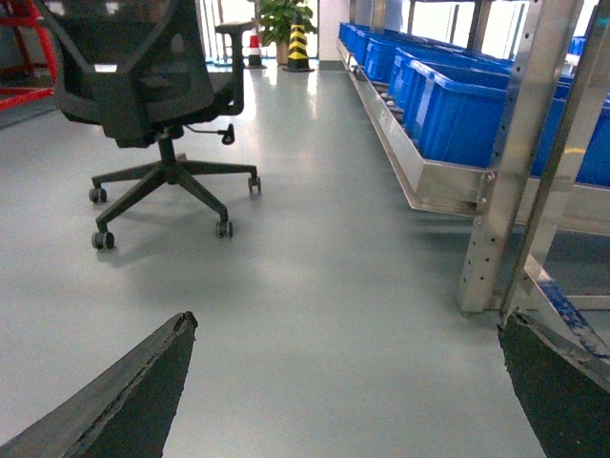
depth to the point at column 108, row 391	72 millimeters
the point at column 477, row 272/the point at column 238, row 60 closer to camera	the point at column 477, row 272
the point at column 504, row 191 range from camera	741 millimeters
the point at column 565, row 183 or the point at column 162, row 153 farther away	the point at column 162, row 153
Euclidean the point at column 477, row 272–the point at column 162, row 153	1090 millimeters
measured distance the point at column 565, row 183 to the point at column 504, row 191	102 millimeters
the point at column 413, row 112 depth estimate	993 millimeters
